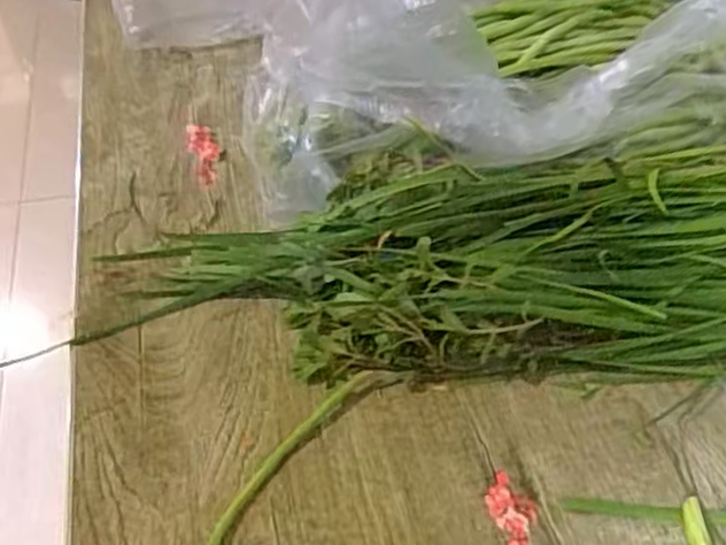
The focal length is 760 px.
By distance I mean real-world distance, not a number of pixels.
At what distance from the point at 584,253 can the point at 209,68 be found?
13.37 inches

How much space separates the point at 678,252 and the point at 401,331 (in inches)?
6.71

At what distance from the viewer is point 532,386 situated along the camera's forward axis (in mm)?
407

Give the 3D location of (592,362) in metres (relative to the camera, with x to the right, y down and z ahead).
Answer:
(0.129, 0.051, 0.414)

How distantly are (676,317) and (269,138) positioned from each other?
268 mm

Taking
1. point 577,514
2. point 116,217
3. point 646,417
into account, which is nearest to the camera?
point 577,514

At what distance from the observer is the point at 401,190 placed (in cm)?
46.5

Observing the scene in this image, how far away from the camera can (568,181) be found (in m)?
0.451

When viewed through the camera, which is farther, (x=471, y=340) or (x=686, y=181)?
(x=686, y=181)

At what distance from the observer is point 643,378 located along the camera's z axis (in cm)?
41.3

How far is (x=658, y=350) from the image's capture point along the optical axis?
1.362ft

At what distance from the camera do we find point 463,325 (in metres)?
0.402

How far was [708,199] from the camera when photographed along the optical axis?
443 mm

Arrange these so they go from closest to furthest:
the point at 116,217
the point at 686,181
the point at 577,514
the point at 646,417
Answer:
the point at 577,514, the point at 646,417, the point at 686,181, the point at 116,217

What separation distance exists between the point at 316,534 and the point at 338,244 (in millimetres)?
165

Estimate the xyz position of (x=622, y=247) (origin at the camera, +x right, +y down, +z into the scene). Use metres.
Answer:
(0.151, -0.014, 0.431)

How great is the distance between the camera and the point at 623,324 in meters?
0.415

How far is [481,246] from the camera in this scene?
0.433 metres

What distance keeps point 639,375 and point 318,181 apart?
22.0 centimetres

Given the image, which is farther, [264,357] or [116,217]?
[116,217]

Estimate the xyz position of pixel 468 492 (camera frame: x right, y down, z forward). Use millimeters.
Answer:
(52, 109, 368)

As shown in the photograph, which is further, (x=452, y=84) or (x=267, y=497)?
(x=452, y=84)

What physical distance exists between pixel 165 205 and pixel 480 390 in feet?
0.788
